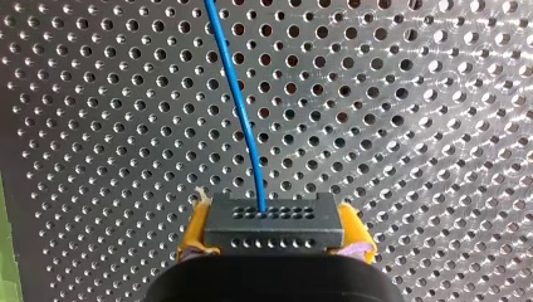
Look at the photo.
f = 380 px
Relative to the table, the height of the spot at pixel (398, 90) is 0.0 cm.
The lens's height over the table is 28.6 cm.
